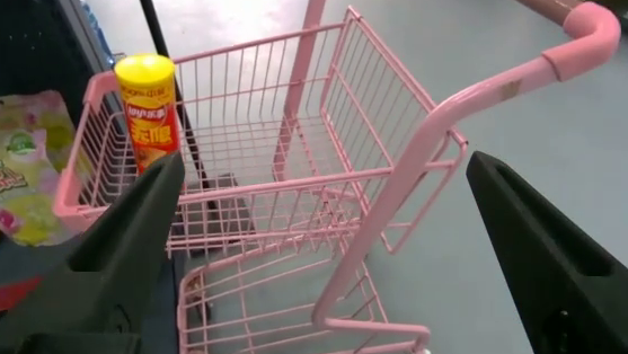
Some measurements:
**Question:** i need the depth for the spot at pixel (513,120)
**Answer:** ~172.2cm

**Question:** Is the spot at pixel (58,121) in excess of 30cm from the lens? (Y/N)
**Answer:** Y

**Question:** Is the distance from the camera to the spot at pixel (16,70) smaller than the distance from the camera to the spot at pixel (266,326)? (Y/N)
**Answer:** Y

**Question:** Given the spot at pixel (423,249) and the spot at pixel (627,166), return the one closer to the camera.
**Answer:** the spot at pixel (423,249)

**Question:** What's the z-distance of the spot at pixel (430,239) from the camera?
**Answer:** ~121.4cm

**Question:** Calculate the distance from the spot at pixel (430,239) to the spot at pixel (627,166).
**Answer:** ~97.0cm

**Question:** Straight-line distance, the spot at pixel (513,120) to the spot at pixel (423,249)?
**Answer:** ~91.4cm

